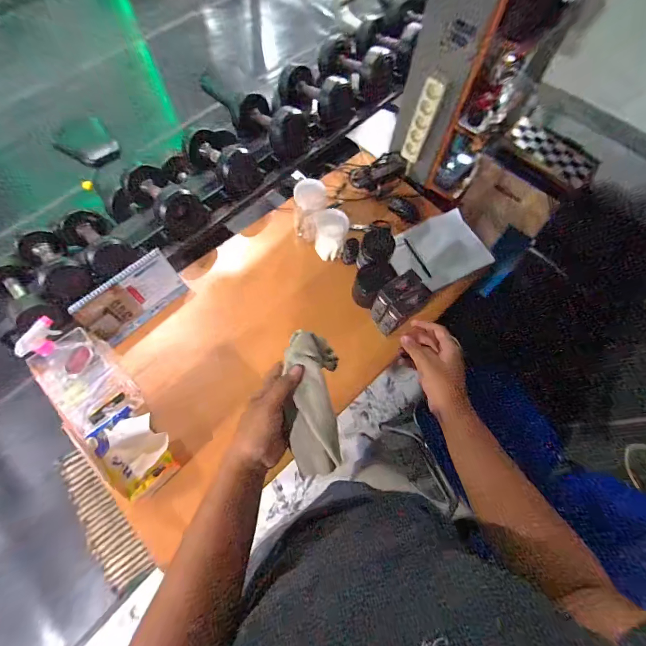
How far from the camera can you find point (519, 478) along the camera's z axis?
430 mm

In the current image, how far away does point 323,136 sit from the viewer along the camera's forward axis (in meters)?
1.197

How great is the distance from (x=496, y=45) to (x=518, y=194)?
38.10 inches

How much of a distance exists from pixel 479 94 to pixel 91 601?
8.095 feet

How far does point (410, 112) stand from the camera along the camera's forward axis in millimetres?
1073

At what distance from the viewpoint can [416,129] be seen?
1055 mm

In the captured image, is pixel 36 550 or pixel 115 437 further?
pixel 36 550

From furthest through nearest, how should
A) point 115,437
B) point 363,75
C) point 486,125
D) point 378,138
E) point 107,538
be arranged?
point 378,138, point 107,538, point 363,75, point 486,125, point 115,437

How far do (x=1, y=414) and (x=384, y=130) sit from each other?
267.1 centimetres

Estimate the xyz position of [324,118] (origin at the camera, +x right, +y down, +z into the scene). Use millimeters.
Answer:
(7, -725, 1174)

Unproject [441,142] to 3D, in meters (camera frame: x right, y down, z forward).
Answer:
(0.386, -0.586, 1.080)

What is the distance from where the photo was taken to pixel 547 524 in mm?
400

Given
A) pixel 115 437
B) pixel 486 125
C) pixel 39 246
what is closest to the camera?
pixel 115 437

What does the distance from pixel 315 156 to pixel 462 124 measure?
49.0cm

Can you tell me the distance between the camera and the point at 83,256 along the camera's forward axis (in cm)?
84.0

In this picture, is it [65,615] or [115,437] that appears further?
[65,615]

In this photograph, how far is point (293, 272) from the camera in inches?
43.75

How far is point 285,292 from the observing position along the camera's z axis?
109.5 cm

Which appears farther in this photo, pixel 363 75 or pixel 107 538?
pixel 107 538

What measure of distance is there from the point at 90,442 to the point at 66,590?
1.378 metres

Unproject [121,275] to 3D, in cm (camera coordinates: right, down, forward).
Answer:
(-51.1, -12.1, 84.2)

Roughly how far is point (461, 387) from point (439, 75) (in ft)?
3.047

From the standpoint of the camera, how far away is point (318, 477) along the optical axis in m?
1.511
